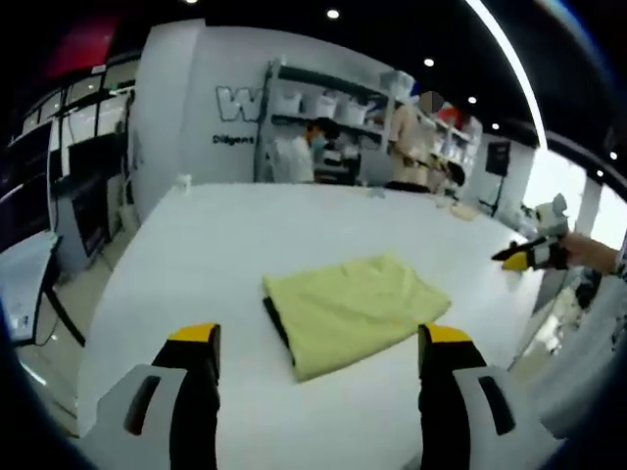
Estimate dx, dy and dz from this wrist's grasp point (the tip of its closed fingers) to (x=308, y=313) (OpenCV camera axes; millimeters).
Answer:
(-16, 84, 227)

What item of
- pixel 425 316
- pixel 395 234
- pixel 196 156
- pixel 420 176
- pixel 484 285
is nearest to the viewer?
pixel 425 316

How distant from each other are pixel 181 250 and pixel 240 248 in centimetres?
16.3

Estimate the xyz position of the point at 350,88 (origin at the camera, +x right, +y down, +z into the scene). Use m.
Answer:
(0.396, -1.880, 2.137)

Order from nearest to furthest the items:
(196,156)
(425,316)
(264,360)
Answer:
(264,360) < (425,316) < (196,156)

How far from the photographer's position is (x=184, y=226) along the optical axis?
56.9cm

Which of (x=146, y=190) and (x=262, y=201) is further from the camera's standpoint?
(x=146, y=190)

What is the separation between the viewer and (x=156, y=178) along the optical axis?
1.806 metres

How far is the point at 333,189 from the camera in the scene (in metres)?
1.172

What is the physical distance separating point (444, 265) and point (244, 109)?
100.70 inches

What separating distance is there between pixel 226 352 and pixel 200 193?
0.840 metres

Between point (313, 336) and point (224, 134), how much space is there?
2517mm

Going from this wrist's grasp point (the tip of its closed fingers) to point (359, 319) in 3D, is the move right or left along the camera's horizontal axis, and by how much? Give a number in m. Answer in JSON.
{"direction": "right", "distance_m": 0.075}

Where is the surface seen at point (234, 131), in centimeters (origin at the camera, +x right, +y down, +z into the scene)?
(-100.9, -126.8, 213.5)

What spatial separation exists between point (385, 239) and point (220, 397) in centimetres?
62.9

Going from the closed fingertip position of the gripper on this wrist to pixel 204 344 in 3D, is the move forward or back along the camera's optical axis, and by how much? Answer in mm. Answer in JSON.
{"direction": "back", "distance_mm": 47}

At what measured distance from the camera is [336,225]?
0.720 meters

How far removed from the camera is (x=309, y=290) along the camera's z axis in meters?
0.407

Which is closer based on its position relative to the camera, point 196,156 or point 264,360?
point 264,360

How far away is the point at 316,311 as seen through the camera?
0.358 metres

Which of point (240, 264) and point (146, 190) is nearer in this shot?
point (240, 264)

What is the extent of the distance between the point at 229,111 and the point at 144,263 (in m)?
2.340

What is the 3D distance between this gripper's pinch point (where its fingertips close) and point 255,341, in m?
0.217

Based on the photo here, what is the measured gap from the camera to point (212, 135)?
2.026m

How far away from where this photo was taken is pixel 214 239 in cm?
52.9

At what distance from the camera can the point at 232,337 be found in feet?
0.925

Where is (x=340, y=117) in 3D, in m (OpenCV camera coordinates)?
(0.263, -1.467, 2.241)
